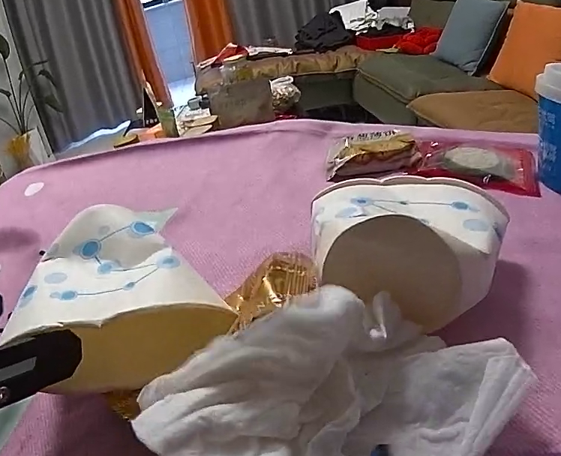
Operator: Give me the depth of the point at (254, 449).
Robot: 10.1 centimeters
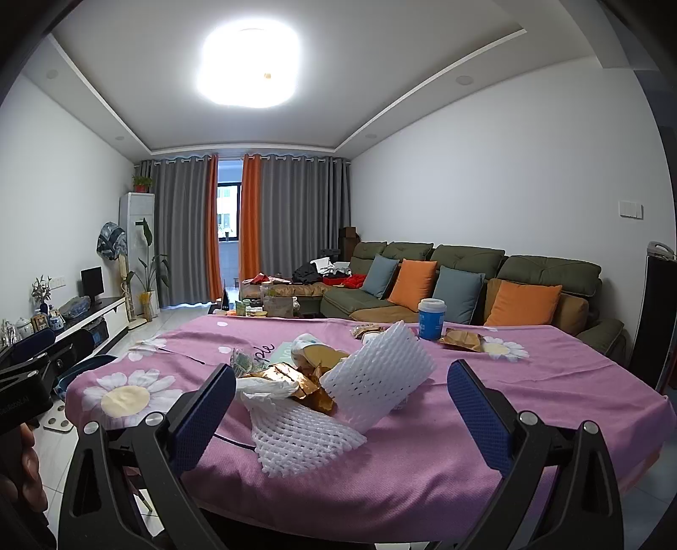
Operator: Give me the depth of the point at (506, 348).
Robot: 39.1 centimeters
